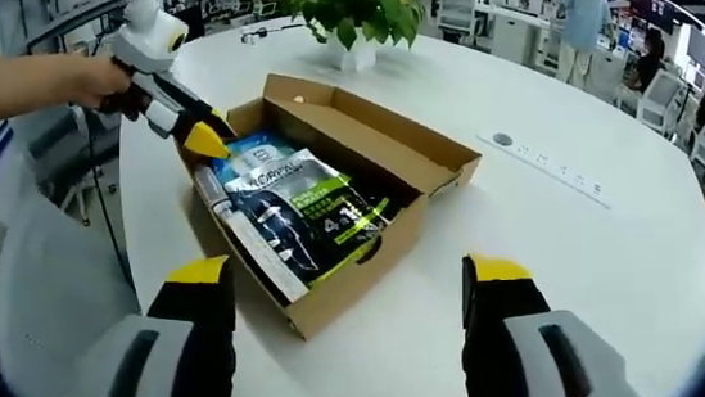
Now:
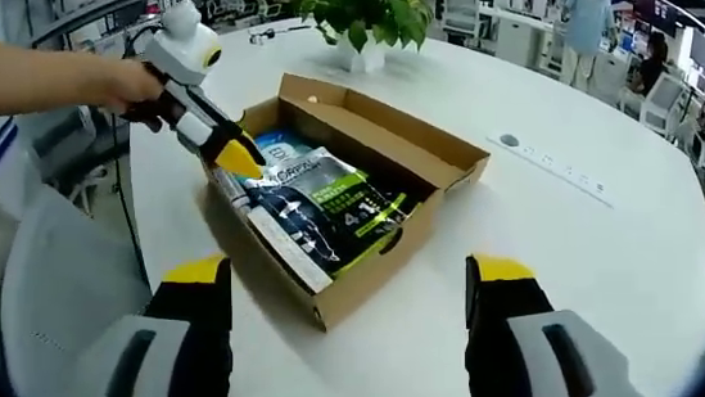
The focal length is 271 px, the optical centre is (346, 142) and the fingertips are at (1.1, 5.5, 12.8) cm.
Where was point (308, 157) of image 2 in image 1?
[291, 159]
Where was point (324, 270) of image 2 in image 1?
[300, 279]
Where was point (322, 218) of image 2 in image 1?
[301, 224]
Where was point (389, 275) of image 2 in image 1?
[372, 282]
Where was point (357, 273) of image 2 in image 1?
[335, 282]
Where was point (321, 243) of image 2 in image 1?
[299, 250]
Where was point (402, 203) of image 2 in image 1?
[385, 208]
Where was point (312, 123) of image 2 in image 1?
[296, 125]
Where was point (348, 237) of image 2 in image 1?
[327, 244]
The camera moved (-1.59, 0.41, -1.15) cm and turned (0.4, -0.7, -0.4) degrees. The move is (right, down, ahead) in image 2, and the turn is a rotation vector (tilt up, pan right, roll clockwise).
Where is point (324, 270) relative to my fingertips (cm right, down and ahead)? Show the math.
Match in image 1: (300, 279)
Lens distortion: too large to triangulate
Estimated depth: about 19.9 cm
Right of the camera: about -1.8 cm
Down from the camera: about 10.3 cm
From the fingertips = (right, down, depth) - fingertips = (-1.8, 10.3, 19.9) - (1.1, 5.5, 12.8) = (-2.9, 4.8, 7.1) cm
Would closing now pinch that exact spot? no
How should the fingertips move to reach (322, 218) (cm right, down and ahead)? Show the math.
Match in image 1: (301, 224)
Lens distortion: too large to triangulate
Estimated depth: about 24.6 cm
Right of the camera: about -2.3 cm
Down from the camera: about 7.1 cm
From the fingertips = (right, down, depth) - fingertips = (-2.3, 7.1, 24.6) - (1.1, 5.5, 12.8) = (-3.4, 1.6, 11.8) cm
Would closing now pinch that exact spot? no
